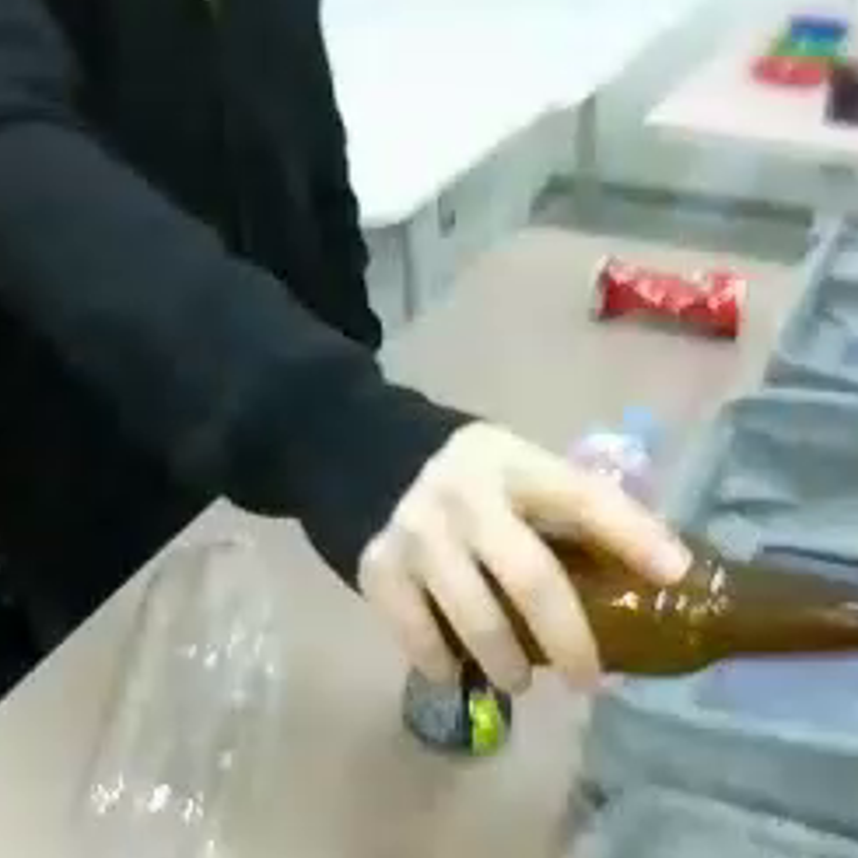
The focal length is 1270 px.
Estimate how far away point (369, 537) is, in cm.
46.2
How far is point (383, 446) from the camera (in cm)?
46.8
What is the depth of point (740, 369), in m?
0.93
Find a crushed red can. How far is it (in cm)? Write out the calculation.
Location: (705, 306)
Edge pixels: (595, 291), (742, 306)
Size in pixels = sqrt((742 - 595)^2 + (306 - 291)^2) = 148 px
Real size ≈ 11.9 cm
Depth = focal length * real size / size in pixels = 1270 * 11.9 / 148 = 102.1 cm
